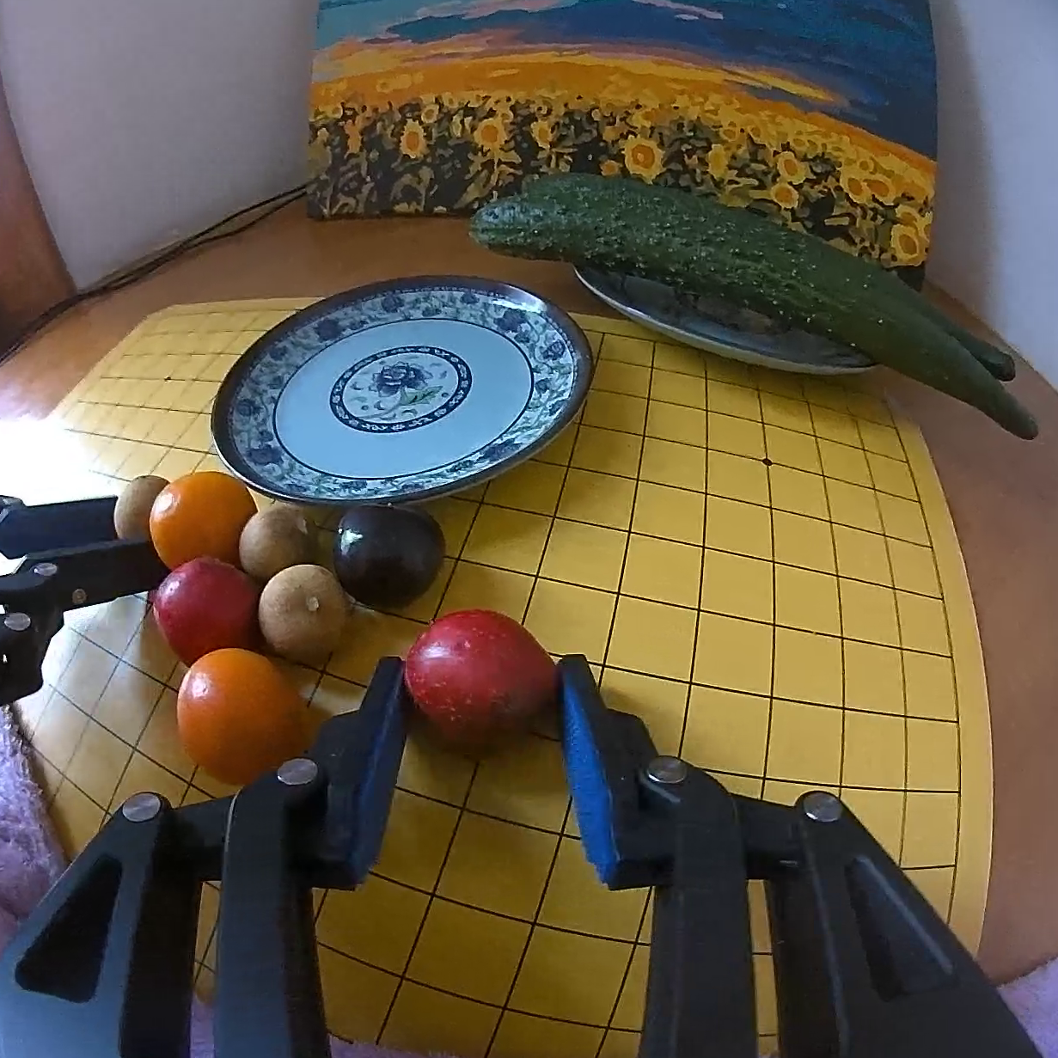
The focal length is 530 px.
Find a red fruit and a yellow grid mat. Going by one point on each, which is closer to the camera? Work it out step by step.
Red fruit: at (479, 689), depth ≈ 10.0 cm
Yellow grid mat: at (742, 559), depth ≈ 14.9 cm
Depths: 10.0 < 14.9
Closer to the camera: red fruit
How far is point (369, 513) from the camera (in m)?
0.138
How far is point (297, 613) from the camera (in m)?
0.124
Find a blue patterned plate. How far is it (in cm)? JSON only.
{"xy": [397, 387], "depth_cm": 20.3}
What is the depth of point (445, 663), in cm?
10.4
